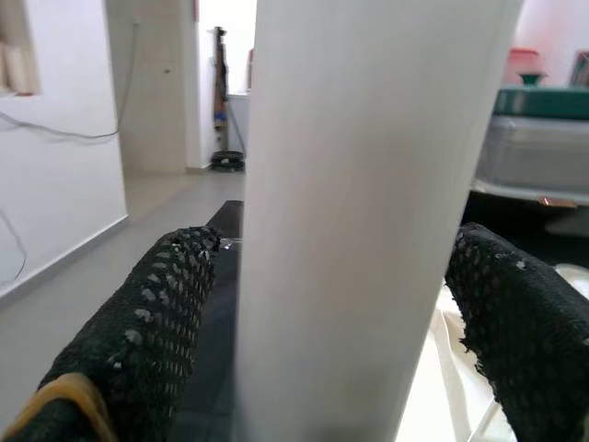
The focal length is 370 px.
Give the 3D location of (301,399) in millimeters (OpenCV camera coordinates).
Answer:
(1, 33, 68)

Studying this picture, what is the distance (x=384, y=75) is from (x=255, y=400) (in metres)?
0.061

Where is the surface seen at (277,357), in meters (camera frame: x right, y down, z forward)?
(-0.004, 0.025, 0.065)

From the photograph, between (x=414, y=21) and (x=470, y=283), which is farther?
(x=470, y=283)

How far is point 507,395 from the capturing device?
68mm

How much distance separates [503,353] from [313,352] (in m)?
0.036

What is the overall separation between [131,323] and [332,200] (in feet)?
0.125

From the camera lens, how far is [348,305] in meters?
0.061

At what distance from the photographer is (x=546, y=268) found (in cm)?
7.3

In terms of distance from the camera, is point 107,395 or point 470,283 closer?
point 107,395

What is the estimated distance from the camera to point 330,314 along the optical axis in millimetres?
61

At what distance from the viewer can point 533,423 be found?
6.2 cm

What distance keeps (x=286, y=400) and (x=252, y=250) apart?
0.097ft

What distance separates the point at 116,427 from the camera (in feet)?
0.178

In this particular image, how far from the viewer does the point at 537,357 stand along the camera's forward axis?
6.3 centimetres

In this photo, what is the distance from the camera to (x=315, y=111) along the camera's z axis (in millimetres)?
50

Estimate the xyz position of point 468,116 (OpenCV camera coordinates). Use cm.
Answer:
(2.4, -1.4, 5.2)

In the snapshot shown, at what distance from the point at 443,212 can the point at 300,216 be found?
0.022 meters

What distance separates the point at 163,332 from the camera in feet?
0.211

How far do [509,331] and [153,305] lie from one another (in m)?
0.065
